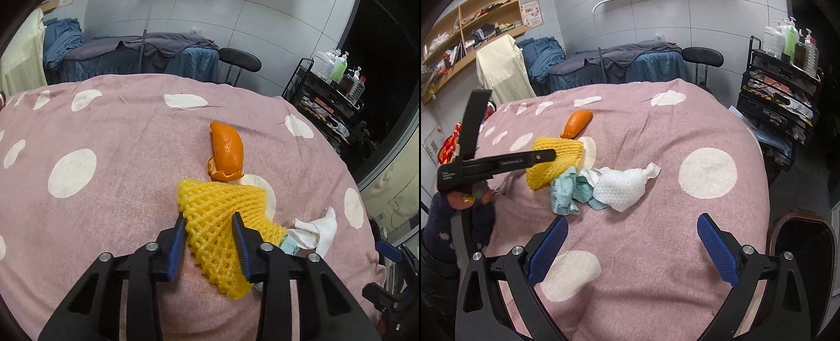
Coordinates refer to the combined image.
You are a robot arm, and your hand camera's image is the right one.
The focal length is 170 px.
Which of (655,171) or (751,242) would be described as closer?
(751,242)

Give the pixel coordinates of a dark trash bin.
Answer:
[804, 239]

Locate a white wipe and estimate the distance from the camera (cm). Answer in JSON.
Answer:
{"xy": [624, 185], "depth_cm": 18.2}

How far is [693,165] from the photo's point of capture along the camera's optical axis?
0.178 meters

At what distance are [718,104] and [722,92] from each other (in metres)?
1.032

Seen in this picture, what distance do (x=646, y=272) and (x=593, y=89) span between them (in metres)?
0.444

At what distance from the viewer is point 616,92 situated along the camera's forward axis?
1.157 feet

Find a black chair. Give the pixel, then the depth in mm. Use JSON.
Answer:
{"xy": [702, 55], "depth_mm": 861}

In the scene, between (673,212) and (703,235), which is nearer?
(703,235)

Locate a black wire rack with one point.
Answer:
(777, 86)

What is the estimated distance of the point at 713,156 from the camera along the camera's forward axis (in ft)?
0.583

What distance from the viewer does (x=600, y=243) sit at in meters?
0.166

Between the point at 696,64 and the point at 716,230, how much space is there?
1283mm

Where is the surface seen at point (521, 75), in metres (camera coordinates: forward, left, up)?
(1.085, 1.013, 0.869)

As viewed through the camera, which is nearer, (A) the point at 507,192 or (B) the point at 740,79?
(A) the point at 507,192

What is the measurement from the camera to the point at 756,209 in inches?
5.21

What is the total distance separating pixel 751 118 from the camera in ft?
1.918

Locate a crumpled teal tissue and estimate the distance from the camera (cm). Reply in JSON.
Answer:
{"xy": [568, 190], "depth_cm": 19.4}

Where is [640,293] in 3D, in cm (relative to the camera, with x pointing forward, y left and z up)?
(9.8, -0.7, -9.1)

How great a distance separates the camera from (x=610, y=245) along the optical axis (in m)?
0.158

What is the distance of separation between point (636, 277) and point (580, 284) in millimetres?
59

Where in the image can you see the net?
(554,158)

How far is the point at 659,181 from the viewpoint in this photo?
0.625ft
